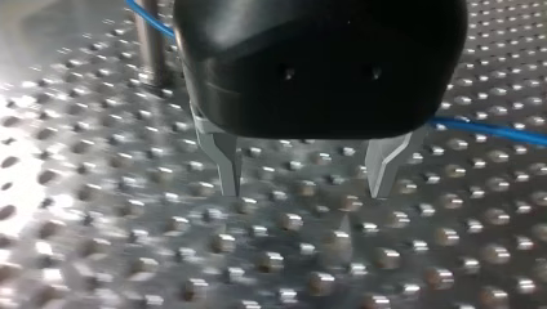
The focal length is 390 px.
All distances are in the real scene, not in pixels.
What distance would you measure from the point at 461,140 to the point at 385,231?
0.249 feet

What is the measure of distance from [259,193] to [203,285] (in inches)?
1.82

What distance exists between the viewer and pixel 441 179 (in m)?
0.181

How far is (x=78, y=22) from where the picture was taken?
0.828 feet

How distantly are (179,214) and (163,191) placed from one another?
15mm

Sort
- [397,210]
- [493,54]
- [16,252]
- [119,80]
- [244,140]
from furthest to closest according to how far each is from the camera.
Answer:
[493,54]
[119,80]
[244,140]
[397,210]
[16,252]

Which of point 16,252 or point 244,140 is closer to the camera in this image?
point 16,252

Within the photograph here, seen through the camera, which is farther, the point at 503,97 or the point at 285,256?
the point at 503,97

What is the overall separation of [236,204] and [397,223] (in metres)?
0.067

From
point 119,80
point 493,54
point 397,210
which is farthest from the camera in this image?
point 493,54

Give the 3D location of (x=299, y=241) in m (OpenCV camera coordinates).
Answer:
(0.009, 0.029, 0.153)

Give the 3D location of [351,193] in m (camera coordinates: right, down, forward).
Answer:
(0.032, 0.012, 0.171)

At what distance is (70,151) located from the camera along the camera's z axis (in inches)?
6.93

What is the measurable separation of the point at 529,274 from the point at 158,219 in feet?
0.475

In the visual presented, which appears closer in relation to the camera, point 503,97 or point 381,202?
point 381,202

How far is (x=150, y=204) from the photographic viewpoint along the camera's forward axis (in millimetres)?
159

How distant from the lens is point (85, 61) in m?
0.224

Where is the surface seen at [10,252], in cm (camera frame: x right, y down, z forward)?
(-9.5, 3.1, 14.0)

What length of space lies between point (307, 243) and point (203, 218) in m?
0.043

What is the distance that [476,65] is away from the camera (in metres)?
0.253

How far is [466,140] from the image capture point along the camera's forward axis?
0.201 meters

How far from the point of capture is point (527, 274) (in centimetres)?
15.0

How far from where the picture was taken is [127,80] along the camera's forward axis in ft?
0.705
